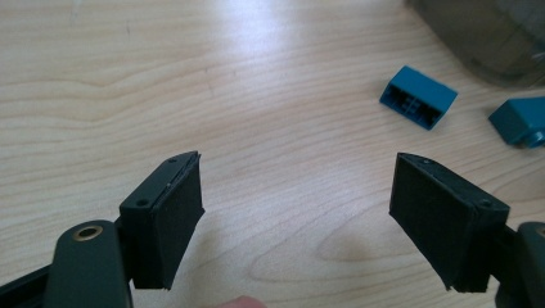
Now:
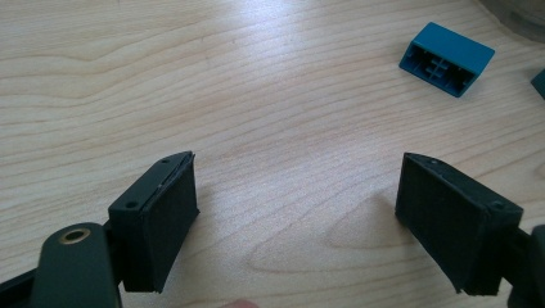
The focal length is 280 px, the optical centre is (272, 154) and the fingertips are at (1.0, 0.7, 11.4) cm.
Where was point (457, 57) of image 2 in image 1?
[427, 97]
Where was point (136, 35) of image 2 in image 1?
[146, 64]
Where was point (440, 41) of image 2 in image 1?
[413, 82]
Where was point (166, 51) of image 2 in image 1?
[173, 80]
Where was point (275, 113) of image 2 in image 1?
[272, 140]
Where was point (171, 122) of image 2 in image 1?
[178, 145]
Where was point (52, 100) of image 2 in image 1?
[67, 122]
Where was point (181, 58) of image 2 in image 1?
[187, 87]
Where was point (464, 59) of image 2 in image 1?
[433, 99]
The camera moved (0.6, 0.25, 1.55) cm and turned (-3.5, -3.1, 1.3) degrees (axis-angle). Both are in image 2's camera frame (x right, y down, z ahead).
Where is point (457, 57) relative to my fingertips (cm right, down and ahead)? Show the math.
In image 1: (427, 97)
Lens distortion: small
Without the rotation = (427, 97) rotated by (3.5, 3.1, -1.3) degrees = (448, 73)
Disparity in y = 73 - 57 = 16 px
Pixels from centre = 73 - 154 = -81 px
Depth = (focal length * move down - pixels from centre * move ahead) / disparity = (280 * 0.25 - (-81) * 1.55) / 16 = (70 - (-125.55)) / 16 = 195.55 / 16 = 12.2 cm
Right of the camera ≈ 8.2 cm
Down from the camera ≈ -4.3 cm
From the fingertips = (right, down, depth) - fingertips = (8.2, -4.3, 12.2) - (1.0, 0.7, 11.4) = (7.2, -5.0, 0.8) cm
Between the fingers? no
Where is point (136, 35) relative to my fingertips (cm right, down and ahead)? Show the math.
In image 1: (146, 64)
Lens distortion: small
Without the rotation = (146, 64) rotated by (3.5, 3.1, -1.3) degrees = (159, 50)
Disparity in x = 159 - 136 = 23 px
Pixels from centre = 159 - 272 = -113 px
Depth = (focal length * move right - pixels from centre * move ahead) / disparity = (280 * 0.6 - (-113) * 1.55) / 23 = (168 - (-175.15)) / 23 = 343.15 / 23 = 14.9 cm
Right of the camera = (x - centre x) * depth / focal length = (136 - 272) * 14.9 / 280 = -7.2 cm
Down from the camera = (y - centre y) * depth / focal length = (35 - 154) * 14.9 / 280 = -6.3 cm
From the fingertips = (right, down, depth) - fingertips = (-7.2, -6.3, 14.9) - (1.0, 0.7, 11.4) = (-8.2, -7.0, 3.5) cm
Between the fingers? no
